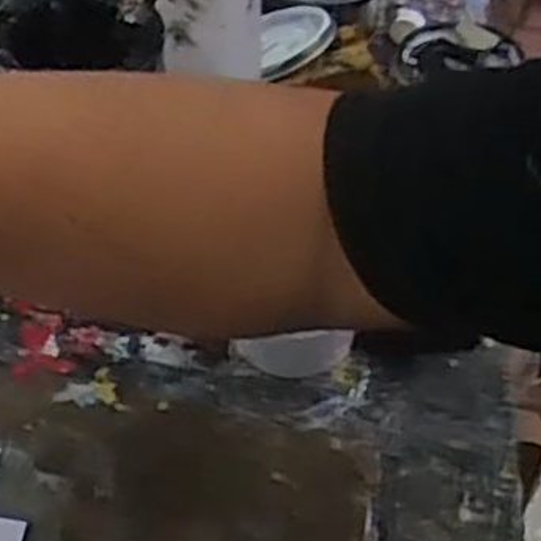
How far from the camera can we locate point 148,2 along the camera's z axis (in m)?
0.554

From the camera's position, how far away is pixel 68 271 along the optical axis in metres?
0.298

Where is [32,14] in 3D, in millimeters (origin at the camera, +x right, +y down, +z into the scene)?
(-148, -159, 570)

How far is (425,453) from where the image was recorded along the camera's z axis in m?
0.574

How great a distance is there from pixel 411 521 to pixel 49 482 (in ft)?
0.672

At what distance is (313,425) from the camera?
1.904 ft

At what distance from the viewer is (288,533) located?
0.533 meters

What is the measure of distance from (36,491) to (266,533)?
0.431 feet

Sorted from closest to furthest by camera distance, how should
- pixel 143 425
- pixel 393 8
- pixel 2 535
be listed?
1. pixel 2 535
2. pixel 143 425
3. pixel 393 8

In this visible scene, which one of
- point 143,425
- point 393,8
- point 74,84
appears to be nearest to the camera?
point 74,84

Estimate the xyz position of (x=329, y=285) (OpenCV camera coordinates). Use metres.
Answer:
(0.020, 0.005, 0.325)

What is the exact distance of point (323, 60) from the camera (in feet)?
2.368

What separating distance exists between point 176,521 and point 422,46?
1.461 ft

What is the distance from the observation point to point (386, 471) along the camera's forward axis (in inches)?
22.23

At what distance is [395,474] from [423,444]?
0.092 feet

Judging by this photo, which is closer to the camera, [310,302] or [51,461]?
[310,302]

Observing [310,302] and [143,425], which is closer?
[310,302]

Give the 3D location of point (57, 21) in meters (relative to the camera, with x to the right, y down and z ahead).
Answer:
(-0.132, -0.155, 0.570)

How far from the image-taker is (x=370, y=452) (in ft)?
1.878

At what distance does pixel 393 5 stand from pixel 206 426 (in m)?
0.476

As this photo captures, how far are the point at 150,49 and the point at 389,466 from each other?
28.7cm

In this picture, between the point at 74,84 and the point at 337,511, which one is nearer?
the point at 74,84

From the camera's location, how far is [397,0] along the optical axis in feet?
2.863
